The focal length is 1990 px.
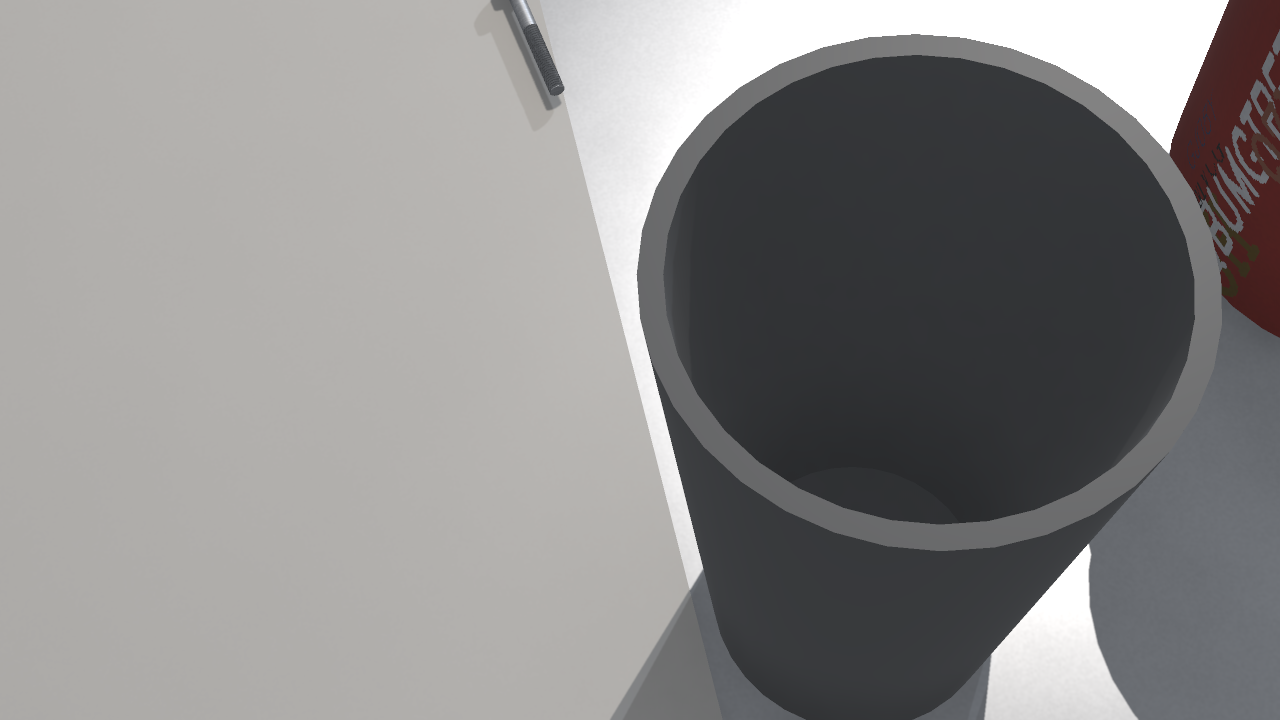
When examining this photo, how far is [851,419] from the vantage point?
12.36 inches

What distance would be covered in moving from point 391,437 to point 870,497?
0.08 meters

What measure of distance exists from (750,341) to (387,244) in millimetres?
96

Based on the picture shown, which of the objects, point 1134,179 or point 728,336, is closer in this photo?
point 1134,179

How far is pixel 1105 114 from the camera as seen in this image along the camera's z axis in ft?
0.77

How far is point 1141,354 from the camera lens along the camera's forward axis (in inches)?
9.52

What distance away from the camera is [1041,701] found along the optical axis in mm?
314

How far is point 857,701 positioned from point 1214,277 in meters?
0.10

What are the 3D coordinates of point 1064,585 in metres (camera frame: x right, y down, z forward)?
(0.069, 0.036, 0.323)

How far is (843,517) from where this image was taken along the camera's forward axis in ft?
0.70

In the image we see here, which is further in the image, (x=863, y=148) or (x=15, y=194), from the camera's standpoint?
(x=15, y=194)

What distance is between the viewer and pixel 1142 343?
24.1 centimetres

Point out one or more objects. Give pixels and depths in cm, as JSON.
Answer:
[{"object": "cup", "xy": [914, 354], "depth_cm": 29.5}]

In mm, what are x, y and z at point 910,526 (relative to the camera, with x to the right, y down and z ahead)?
(29, 18, 212)

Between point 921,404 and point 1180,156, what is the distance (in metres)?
0.07

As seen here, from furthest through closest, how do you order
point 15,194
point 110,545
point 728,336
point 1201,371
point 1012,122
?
point 15,194
point 110,545
point 728,336
point 1012,122
point 1201,371

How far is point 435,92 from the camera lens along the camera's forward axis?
1.199 feet

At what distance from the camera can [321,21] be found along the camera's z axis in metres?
0.37
